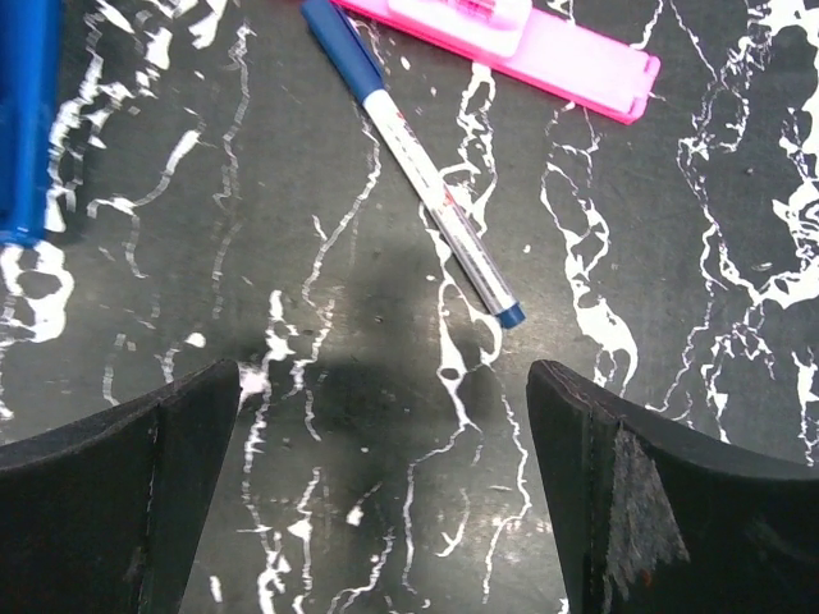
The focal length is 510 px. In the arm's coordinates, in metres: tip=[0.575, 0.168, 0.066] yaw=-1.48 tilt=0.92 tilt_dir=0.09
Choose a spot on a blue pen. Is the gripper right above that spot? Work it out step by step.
Blue pen: pixel (330, 26)
Spot straight below the gripper: (385, 359)
Offset right in the picture: about -0.020 m
Offset up in the picture: about 0.122 m
Picture right, in the arm's axes = (cos(yaw), sin(yaw)) = (cos(-1.48), sin(-1.48)) = (0.091, -0.996)
Picture up, in the arm's axes = (-sin(yaw), cos(yaw)) = (0.996, 0.091)
Move = offset right * picture right + offset up * picture up = -0.020 * (0.091, -0.996) + 0.122 * (0.996, 0.091) = (0.120, 0.031) m
New position = tip + move = (0.575, 0.168) + (0.120, 0.031) = (0.695, 0.199) m
Length of the move = sqrt(0.120^2 + 0.031^2) = 0.124 m
Lined up (within 0.02 m)? 0.124 >= 0.02, so no
